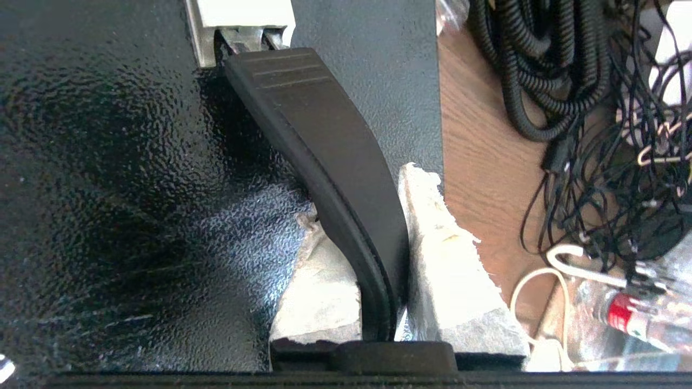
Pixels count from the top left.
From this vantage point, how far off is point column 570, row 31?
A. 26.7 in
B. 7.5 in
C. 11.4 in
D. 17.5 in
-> D
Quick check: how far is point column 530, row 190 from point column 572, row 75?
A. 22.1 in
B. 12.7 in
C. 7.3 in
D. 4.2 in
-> C
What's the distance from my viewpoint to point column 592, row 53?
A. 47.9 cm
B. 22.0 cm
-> A
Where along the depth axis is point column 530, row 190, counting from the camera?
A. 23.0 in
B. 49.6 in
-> A
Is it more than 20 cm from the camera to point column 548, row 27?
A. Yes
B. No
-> A
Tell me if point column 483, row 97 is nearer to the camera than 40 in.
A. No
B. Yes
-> B
